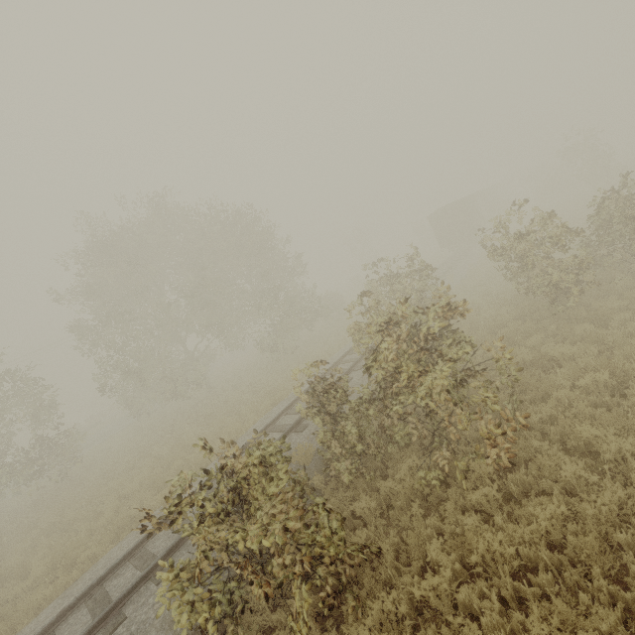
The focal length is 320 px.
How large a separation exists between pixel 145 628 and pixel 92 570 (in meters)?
4.15

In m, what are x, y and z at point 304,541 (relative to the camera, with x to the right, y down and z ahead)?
(-0.20, 3.29, 4.67)

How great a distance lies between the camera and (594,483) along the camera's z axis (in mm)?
5293

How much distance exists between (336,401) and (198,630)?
16.0 ft

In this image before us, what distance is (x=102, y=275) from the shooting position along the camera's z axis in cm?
1825

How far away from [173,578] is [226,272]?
71.5 feet

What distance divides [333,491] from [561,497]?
14.9 ft

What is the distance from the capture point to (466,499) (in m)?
6.01

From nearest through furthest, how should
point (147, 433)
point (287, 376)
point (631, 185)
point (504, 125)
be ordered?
point (631, 185)
point (287, 376)
point (147, 433)
point (504, 125)

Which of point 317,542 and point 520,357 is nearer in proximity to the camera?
point 317,542

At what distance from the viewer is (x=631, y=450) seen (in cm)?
523

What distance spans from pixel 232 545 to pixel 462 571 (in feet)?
12.0

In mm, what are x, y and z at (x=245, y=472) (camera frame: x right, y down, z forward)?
(-1216, 2625, 5367)

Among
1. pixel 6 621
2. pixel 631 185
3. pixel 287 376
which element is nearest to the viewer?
pixel 6 621

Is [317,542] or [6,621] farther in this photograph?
[6,621]

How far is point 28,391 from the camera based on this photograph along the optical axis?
61.2 feet

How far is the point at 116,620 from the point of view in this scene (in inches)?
252

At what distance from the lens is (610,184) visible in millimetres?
30062

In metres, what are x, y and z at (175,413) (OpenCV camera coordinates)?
(-10.29, 6.92, 22.95)

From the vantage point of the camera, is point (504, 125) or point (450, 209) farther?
point (504, 125)

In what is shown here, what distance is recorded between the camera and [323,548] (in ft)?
15.6
